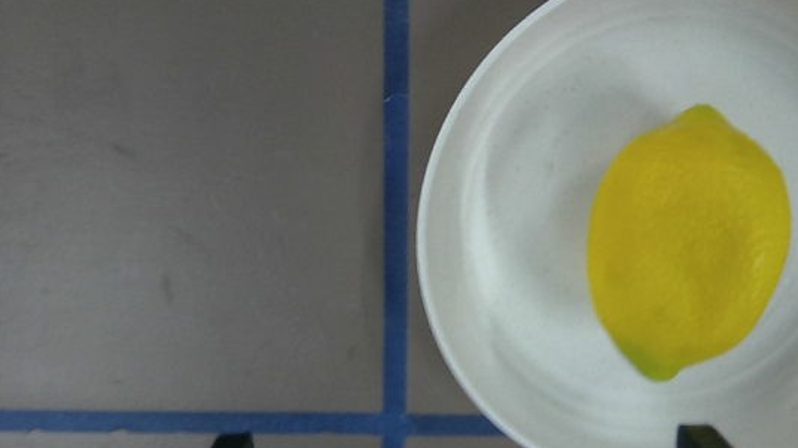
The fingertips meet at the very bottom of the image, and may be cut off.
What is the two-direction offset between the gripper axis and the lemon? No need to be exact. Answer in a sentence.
Lining up the fingers on the lemon means moving them 8 cm right and 4 cm up.

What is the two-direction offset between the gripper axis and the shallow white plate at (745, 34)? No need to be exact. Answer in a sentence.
Lining up the fingers on the shallow white plate at (745, 34) means moving them 11 cm right and 11 cm up.

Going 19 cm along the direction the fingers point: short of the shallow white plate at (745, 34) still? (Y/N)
N

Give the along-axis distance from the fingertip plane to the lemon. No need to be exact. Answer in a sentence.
Along the tool axis, the lemon sits beyond the tool tip by 6 cm.

